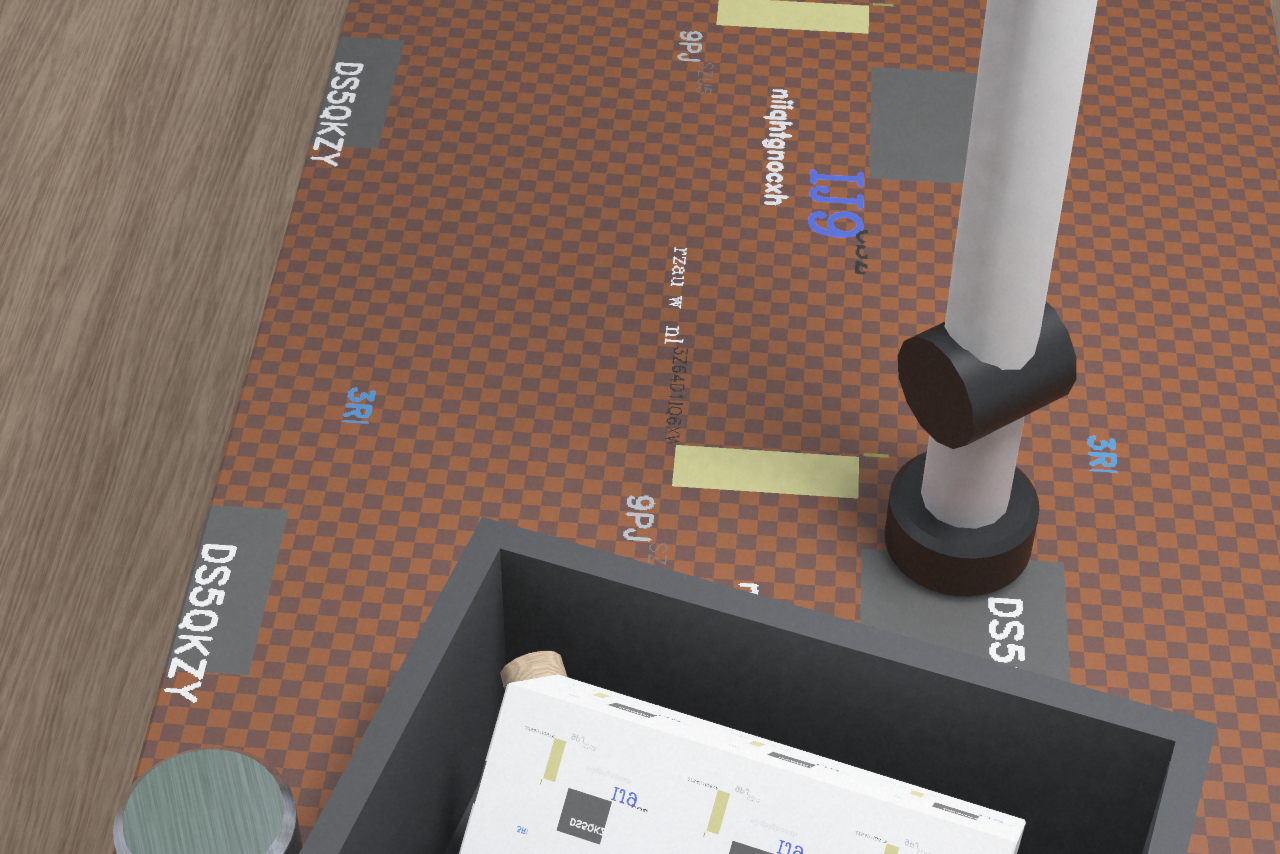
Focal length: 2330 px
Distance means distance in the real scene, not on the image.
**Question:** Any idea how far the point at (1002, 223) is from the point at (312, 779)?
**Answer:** 0.376 m

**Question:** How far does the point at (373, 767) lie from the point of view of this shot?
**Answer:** 0.863 m

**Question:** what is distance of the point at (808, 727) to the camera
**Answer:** 0.948 m

